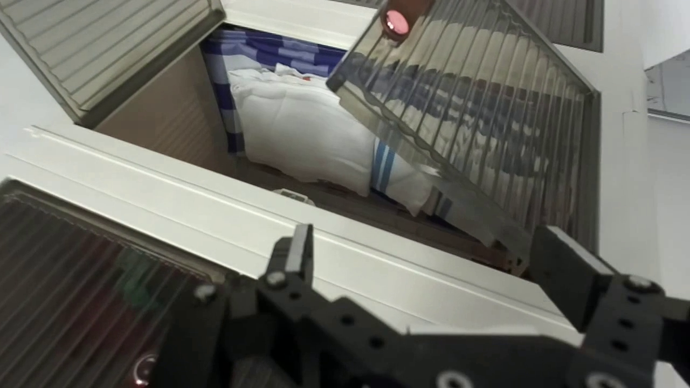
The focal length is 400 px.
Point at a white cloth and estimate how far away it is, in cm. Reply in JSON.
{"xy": [308, 139], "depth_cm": 49.5}
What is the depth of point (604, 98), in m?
0.314
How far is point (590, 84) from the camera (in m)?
0.322
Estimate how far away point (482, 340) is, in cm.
9.5
